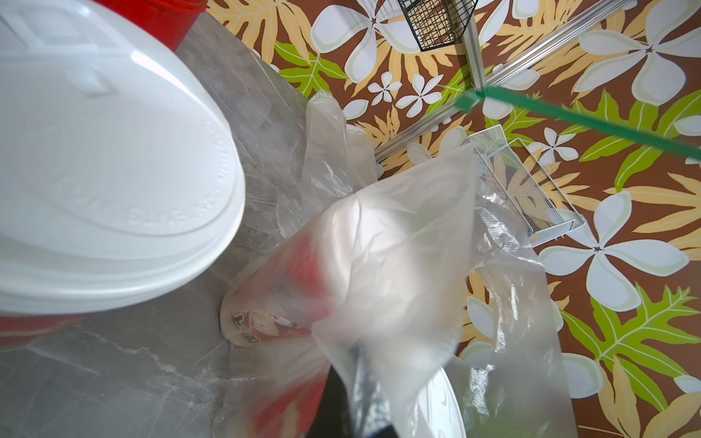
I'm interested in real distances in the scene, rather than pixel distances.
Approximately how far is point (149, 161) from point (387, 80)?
2.298 ft

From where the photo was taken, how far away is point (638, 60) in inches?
22.31

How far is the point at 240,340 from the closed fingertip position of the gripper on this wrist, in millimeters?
186

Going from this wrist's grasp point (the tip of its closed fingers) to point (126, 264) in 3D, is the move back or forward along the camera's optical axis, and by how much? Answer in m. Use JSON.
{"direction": "back", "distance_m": 0.035}

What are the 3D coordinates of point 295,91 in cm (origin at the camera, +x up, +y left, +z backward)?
(27.8, 12.7, -58.2)

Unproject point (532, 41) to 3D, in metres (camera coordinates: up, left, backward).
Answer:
(0.448, -0.502, -0.670)

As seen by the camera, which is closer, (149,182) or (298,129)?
(149,182)

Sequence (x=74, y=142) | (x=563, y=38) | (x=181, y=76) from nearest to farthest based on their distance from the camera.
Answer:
(x=74, y=142)
(x=181, y=76)
(x=563, y=38)

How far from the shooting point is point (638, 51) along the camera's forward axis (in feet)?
1.88

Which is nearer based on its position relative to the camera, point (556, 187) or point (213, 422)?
point (213, 422)

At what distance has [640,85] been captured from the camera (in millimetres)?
554

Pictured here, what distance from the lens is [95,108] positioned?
0.07 metres

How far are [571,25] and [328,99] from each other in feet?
2.22

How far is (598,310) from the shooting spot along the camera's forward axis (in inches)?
20.17

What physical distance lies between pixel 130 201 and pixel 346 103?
707mm

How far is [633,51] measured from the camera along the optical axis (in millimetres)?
577

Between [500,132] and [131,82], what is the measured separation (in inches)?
28.83

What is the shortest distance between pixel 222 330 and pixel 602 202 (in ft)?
2.50

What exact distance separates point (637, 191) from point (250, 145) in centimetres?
77.3

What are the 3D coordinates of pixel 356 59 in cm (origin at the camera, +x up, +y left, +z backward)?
(35.6, -1.9, -59.6)

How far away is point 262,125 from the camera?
0.43m

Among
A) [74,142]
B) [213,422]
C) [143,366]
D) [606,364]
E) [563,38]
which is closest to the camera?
[74,142]

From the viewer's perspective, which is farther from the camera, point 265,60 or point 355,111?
point 355,111

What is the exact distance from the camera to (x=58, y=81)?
60 millimetres

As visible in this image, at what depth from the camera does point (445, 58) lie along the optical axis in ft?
2.14

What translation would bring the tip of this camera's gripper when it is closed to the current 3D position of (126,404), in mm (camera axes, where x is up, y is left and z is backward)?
(-72, 155, -77)

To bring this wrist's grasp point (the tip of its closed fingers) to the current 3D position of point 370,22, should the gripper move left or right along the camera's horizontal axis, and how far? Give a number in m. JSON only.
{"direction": "right", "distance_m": 0.046}
